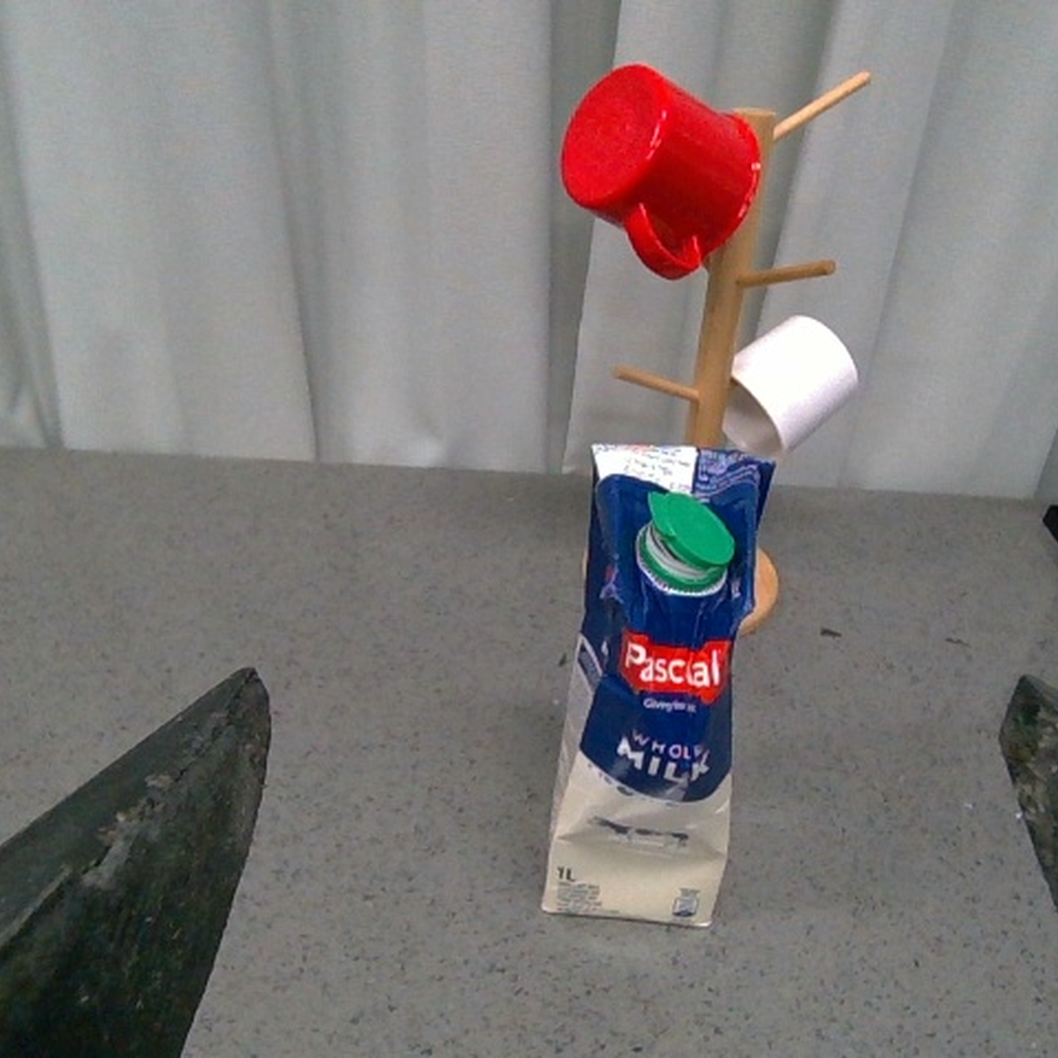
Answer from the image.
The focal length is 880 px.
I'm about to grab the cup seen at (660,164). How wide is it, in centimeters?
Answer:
7 cm.
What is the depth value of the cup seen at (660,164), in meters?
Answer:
0.38 m.
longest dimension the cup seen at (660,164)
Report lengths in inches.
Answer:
4 in.
